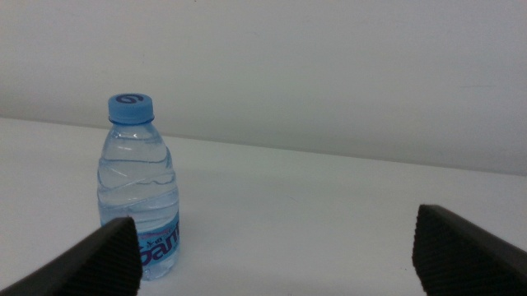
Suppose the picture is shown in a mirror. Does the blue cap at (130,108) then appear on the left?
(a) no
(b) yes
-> (a)
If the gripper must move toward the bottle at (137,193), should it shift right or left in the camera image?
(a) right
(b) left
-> (b)
